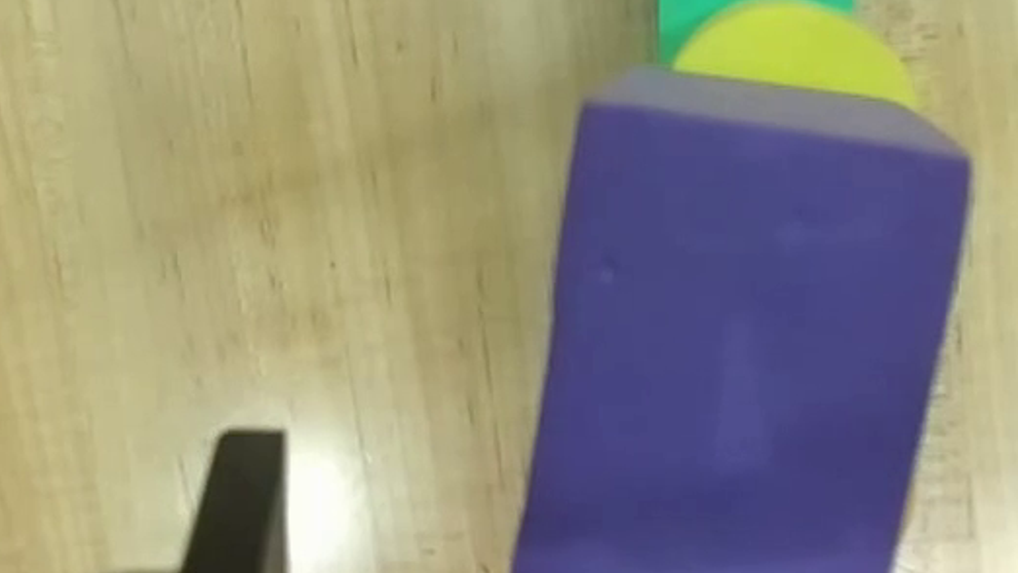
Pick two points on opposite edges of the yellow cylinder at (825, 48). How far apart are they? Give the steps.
Actual span ~ 2.9 cm
Endpoints: (696, 28), (902, 61)
Apparent span = sqrt((902 - 696)**2 + (61 - 28)**2) = 209 px
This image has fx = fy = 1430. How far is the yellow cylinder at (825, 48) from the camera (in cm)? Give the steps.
Depth = focal length * actual span / apparent span = 1430 * 2.9 / 209 = 19.8 cm
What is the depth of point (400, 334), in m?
0.388
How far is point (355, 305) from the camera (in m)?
0.388
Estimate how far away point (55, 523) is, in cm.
42.4
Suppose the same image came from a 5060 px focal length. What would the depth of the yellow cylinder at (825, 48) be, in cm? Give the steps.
Depth = focal length * actual span / apparent span = 5060 * 2.9 / 209 = 70.2 cm
